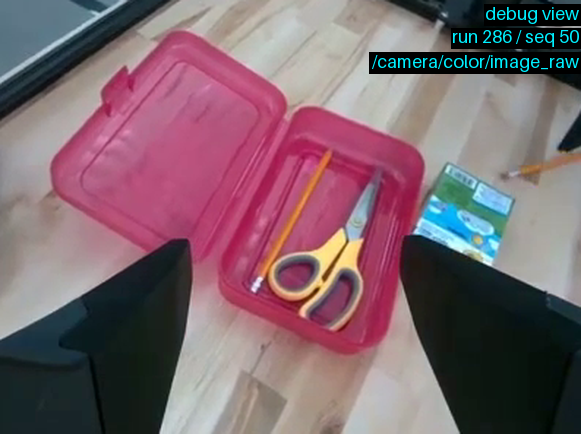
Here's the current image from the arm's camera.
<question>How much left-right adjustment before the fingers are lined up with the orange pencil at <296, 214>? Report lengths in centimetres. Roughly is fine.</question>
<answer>Right 3 cm</answer>
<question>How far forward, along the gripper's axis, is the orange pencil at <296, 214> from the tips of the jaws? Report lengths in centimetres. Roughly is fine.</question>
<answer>Approx. 30 cm</answer>
